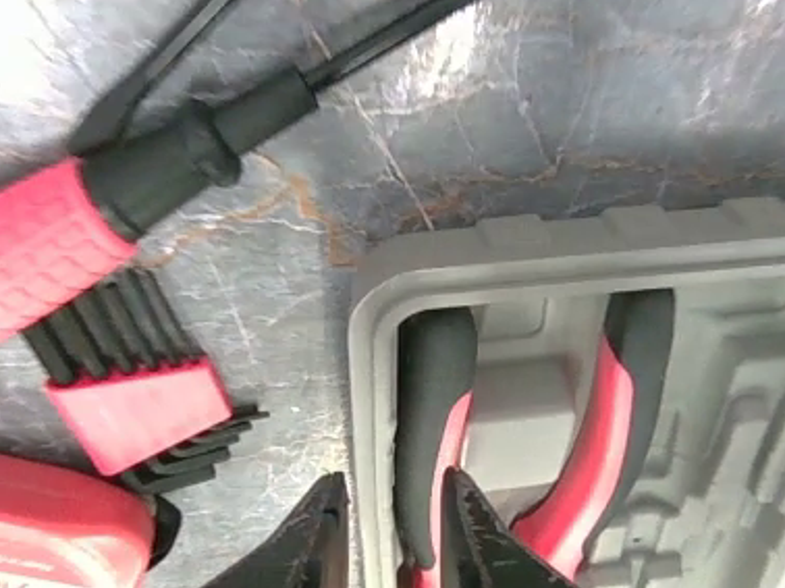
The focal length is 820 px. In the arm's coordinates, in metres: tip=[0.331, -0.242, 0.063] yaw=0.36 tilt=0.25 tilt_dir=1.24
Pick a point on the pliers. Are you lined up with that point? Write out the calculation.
Pliers: pixel (439, 341)
Going straight down, the gripper lands at: (373, 411)
Offset right in the picture: about 0.013 m
Offset up in the picture: about 0.015 m
Picture right, in the arm's axes = (cos(yaw), sin(yaw)) = (cos(0.36), sin(0.36)) = (0.936, 0.352)
Picture up, in the arm's axes = (-sin(yaw), cos(yaw)) = (-0.352, 0.936)
Move = offset right * picture right + offset up * picture up = 0.013 * (0.936, 0.352) + 0.015 * (-0.352, 0.936) = (0.007, 0.019) m
Target = tip + move = (0.331, -0.242) + (0.007, 0.019) = (0.338, -0.223) m
Distance to move = sqrt(0.007^2 + 0.019^2) = 0.02025 m
Lined up (within 0.02 m)? 0.02025 >= 0.02, so no
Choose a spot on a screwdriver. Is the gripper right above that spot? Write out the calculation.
Screwdriver: pixel (28, 248)
Going straight down, the gripper lands at: (373, 411)
Offset right in the picture: about -0.058 m
Offset up in the picture: about 0.041 m
Picture right, in the arm's axes = (cos(yaw), sin(yaw)) = (cos(0.36), sin(0.36)) = (0.936, 0.352)
Picture up, in the arm's axes = (-sin(yaw), cos(yaw)) = (-0.352, 0.936)
Move = offset right * picture right + offset up * picture up = -0.058 * (0.936, 0.352) + 0.041 * (-0.352, 0.936) = (-0.069, 0.018) m
Target = tip + move = (0.331, -0.242) + (-0.069, 0.018) = (0.262, -0.224) m
Distance to move = sqrt((-0.069)^2 + 0.018^2) = 0.071 m
Lined up (within 0.02 m)? 0.071 >= 0.02, so no
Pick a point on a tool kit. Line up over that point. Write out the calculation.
Tool kit: pixel (761, 418)
Going straight down, the gripper lands at: (373, 411)
Offset right in the picture: about 0.095 m
Offset up in the picture: about -0.020 m
Picture right, in the arm's axes = (cos(yaw), sin(yaw)) = (cos(0.36), sin(0.36)) = (0.936, 0.352)
Picture up, in the arm's axes = (-sin(yaw), cos(yaw)) = (-0.352, 0.936)
Move = offset right * picture right + offset up * picture up = 0.095 * (0.936, 0.352) + (-0.020) * (-0.352, 0.936) = (0.096, 0.015) m
Target = tip + move = (0.331, -0.242) + (0.096, 0.015) = (0.427, -0.227) m
Distance to move = sqrt(0.096^2 + 0.015^2) = 0.097 m
Lined up before moving (within 0.02 m)? 0.097 >= 0.02, so no
